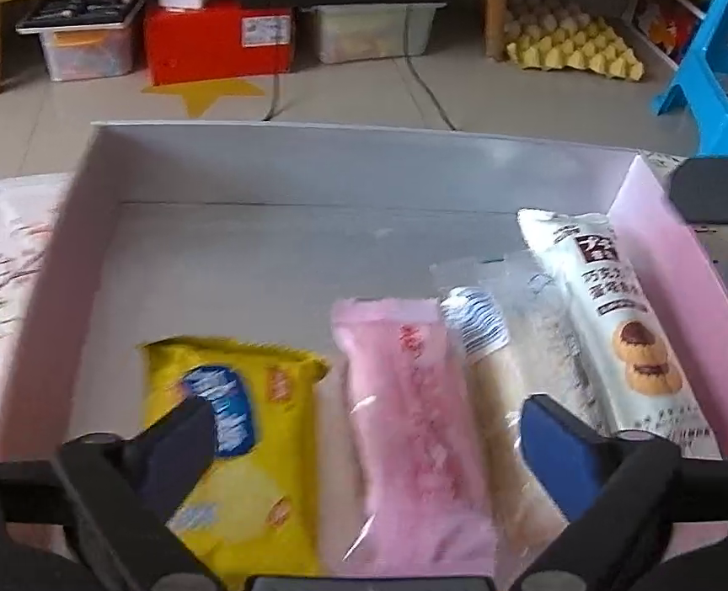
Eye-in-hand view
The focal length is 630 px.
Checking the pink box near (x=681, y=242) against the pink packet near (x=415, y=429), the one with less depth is the pink packet.
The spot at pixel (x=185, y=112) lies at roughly 85.3 cm from the camera.
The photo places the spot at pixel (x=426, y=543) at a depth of 15.9 cm.
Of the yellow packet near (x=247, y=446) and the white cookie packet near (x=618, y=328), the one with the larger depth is the white cookie packet.
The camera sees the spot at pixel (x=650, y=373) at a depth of 20.5 cm.
